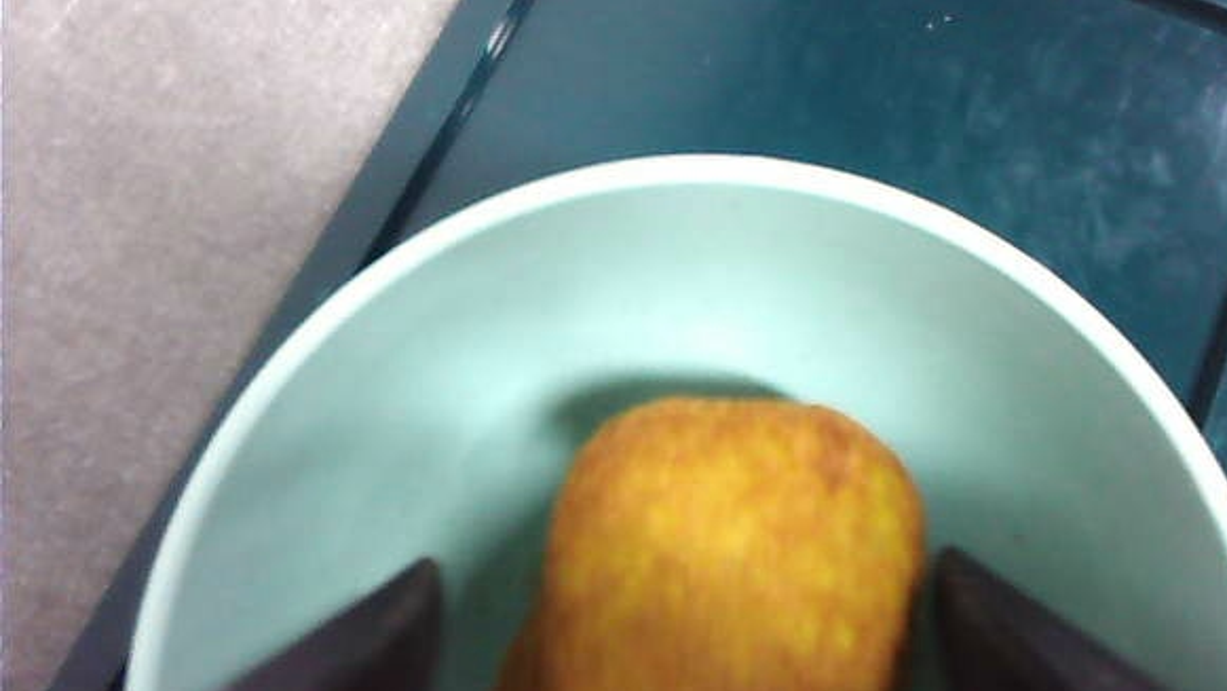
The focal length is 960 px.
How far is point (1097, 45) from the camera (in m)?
0.18
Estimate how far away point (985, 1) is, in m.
0.19
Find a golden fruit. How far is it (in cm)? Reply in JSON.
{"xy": [708, 635], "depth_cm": 10.9}
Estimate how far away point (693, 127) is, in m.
0.18
